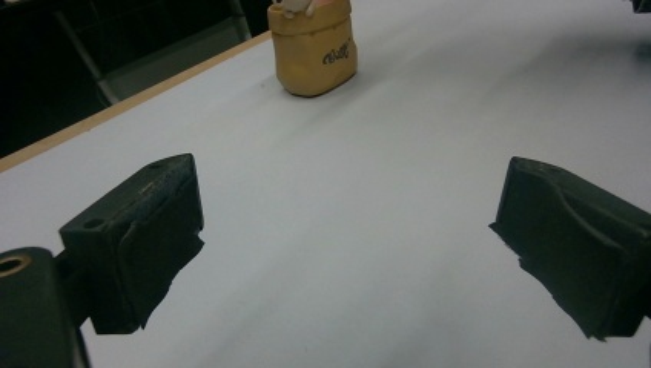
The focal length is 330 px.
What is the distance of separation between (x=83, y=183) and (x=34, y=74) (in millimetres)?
1413

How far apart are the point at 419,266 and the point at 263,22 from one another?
1895 mm

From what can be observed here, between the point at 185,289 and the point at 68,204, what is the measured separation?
159 mm

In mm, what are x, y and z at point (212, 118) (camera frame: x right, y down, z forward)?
(-113, -66, 334)

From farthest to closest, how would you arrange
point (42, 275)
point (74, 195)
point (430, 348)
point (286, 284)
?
point (74, 195) > point (286, 284) > point (430, 348) > point (42, 275)

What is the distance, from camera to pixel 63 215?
25.6 cm

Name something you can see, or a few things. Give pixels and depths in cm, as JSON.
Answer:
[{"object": "tan holder", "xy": [312, 51], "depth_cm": 29.7}]

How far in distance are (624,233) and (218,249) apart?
187mm

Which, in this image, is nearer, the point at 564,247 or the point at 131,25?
the point at 564,247

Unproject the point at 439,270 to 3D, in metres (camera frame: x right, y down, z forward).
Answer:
(0.056, 0.043, 0.164)

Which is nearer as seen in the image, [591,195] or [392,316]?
[591,195]

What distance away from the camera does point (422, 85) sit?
0.31m

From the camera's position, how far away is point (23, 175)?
0.32m

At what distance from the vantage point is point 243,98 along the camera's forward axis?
1.169ft

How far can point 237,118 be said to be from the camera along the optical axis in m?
0.32

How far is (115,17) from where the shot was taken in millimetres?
1443

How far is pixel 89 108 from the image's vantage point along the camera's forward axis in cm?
142.2

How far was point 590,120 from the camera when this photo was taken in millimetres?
229
